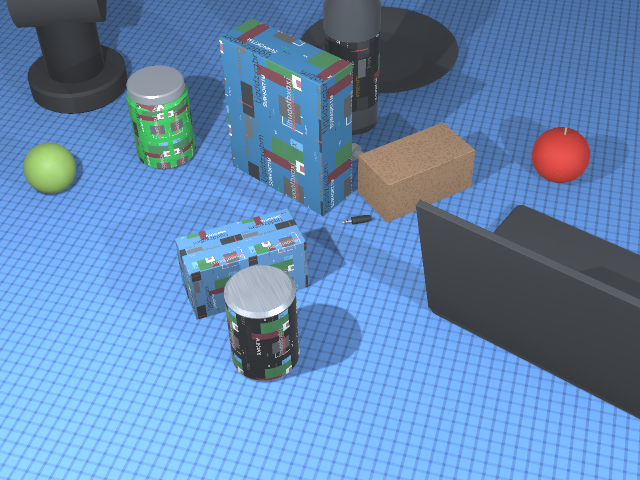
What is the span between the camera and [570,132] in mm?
1189

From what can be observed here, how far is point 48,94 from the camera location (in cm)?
133.2

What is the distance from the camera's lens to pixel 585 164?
1.186m

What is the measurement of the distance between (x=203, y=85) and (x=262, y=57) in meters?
0.332

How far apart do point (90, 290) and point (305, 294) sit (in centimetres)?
25.6

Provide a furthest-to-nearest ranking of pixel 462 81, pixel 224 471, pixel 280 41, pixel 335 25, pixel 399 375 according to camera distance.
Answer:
pixel 462 81
pixel 335 25
pixel 280 41
pixel 399 375
pixel 224 471

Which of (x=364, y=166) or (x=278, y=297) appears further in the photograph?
(x=364, y=166)

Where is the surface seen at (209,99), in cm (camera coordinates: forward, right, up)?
(137.2, -16.4, 20.9)

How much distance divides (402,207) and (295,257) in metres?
0.186

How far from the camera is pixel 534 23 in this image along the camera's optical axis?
4.950ft

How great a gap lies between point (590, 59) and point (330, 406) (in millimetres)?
765

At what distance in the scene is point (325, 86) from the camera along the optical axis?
3.447 ft

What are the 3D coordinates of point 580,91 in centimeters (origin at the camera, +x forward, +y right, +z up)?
(136.9, 38.6, 22.0)

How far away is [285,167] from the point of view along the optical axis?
1177 millimetres

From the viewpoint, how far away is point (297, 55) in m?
1.086

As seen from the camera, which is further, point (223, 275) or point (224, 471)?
point (223, 275)

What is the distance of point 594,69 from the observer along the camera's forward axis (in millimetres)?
1410
